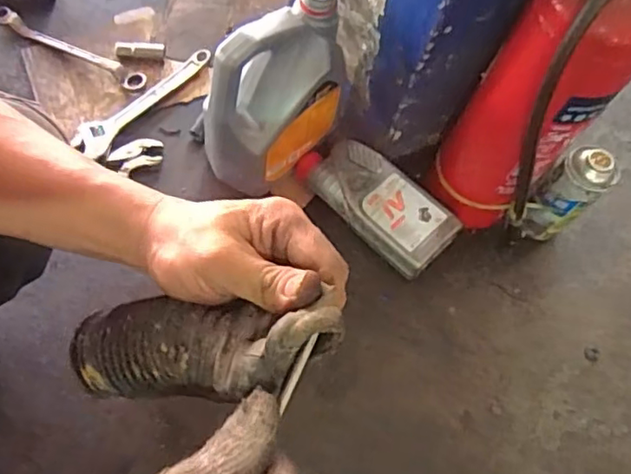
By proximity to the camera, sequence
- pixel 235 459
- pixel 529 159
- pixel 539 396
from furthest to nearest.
1. pixel 539 396
2. pixel 529 159
3. pixel 235 459

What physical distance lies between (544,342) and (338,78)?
0.459 meters

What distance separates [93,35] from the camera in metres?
1.020

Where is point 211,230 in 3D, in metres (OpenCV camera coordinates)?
(-0.057, -0.004, 0.322)

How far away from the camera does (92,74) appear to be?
951mm

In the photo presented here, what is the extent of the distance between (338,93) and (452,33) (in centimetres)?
18.2

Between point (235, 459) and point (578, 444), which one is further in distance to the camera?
point (578, 444)

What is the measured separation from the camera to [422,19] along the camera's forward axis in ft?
2.176

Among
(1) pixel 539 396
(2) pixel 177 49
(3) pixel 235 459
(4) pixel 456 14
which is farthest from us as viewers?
(2) pixel 177 49

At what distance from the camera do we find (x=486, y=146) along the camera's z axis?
78.0 centimetres

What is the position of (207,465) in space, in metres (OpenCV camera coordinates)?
(-0.047, 0.098, 0.253)

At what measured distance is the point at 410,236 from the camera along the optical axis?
835 mm

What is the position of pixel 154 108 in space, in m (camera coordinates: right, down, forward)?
(-0.259, -0.205, 0.937)

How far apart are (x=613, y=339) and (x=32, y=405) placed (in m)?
0.797

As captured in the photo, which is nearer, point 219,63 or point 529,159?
point 219,63

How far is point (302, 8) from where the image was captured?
723 millimetres

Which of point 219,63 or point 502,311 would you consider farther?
point 502,311

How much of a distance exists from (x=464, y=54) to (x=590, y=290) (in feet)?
1.345

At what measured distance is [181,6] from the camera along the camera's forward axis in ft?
3.380

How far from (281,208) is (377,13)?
498mm

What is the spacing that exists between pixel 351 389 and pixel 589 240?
43.4cm

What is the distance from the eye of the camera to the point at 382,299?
0.853 metres

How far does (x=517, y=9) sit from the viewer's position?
0.679 meters
